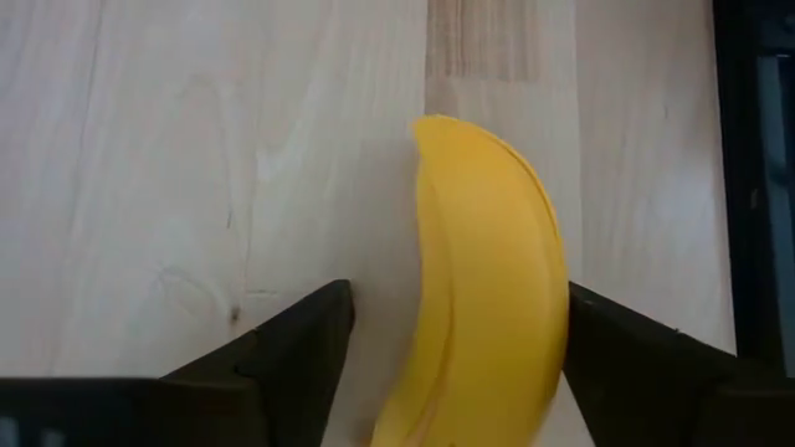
Prompt: Find the gripper displacement, left-right and up-down in the camera view, that aligns it with the curved yellow plastic banana at (483,286). (Unit: millimetres) Return JSON. Positive means right and down.
Response: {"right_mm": 8, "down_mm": -13}

Prompt: From where this photo was taken, how far away is the curved yellow plastic banana at (483,286) (millimetres)? Return JSON.
Response: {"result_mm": 88}

